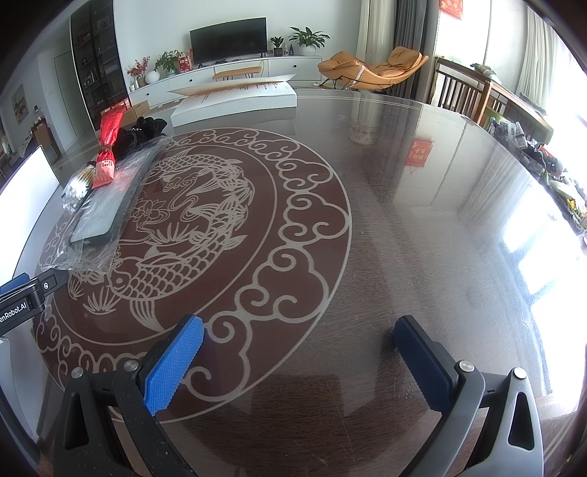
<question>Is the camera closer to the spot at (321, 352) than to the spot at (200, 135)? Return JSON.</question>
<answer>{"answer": true}</answer>
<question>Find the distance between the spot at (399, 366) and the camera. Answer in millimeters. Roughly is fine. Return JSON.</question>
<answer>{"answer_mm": 101}</answer>
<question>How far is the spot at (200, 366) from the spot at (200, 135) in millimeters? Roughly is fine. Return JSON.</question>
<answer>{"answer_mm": 281}</answer>
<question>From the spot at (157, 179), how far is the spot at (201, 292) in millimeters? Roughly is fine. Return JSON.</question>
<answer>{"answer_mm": 155}</answer>
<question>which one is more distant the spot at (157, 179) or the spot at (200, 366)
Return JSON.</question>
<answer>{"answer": "spot at (157, 179)"}</answer>
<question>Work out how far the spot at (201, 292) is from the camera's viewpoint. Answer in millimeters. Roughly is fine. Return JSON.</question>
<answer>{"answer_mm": 127}</answer>
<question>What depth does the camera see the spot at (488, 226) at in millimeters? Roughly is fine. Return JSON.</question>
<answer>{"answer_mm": 164}</answer>
